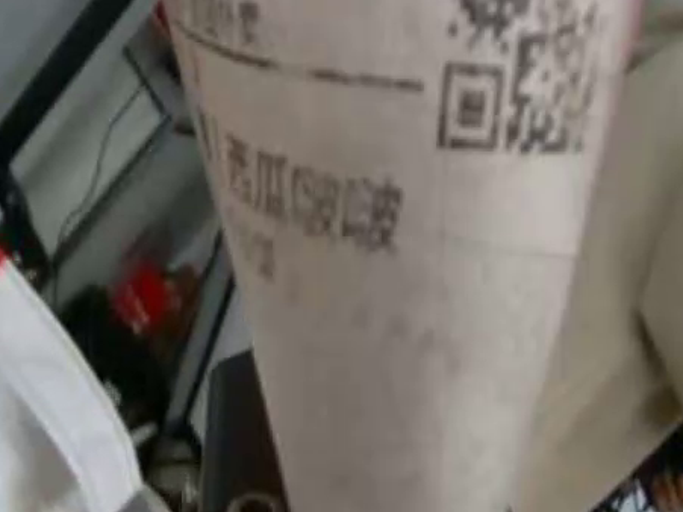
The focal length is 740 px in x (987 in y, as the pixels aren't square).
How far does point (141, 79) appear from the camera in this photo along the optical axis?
1.655 meters

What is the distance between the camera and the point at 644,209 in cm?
82.9

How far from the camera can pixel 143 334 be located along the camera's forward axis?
2639mm

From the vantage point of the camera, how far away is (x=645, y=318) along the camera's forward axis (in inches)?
32.44

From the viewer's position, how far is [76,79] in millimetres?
1463

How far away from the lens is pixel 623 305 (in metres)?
0.840

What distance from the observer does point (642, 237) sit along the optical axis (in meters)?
0.828

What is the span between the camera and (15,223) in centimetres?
115.7

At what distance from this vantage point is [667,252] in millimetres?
799
